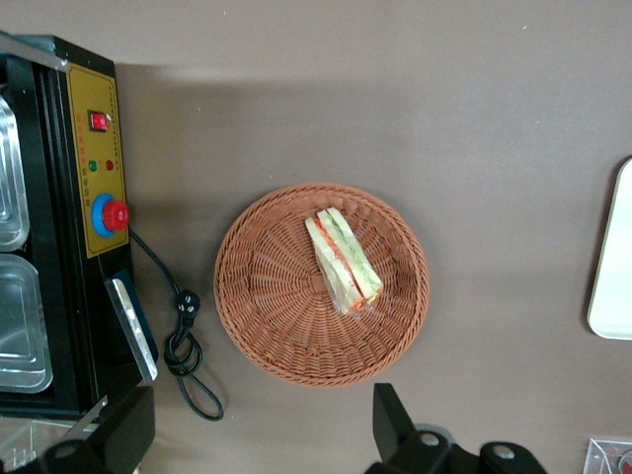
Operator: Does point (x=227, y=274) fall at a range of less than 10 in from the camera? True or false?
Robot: false
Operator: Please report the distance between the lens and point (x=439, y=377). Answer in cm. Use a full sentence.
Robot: The distance between the lens and point (x=439, y=377) is 59.7 cm.
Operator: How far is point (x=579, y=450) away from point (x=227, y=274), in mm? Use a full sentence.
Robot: The distance from point (x=579, y=450) to point (x=227, y=274) is 615 mm.
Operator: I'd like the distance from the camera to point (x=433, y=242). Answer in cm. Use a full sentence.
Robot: From the viewpoint of this photo, point (x=433, y=242) is 55.6 cm away.
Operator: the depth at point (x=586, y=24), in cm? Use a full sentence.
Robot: The estimated depth of point (x=586, y=24) from the camera is 48.8 cm.
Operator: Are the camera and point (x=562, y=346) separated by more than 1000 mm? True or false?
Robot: false
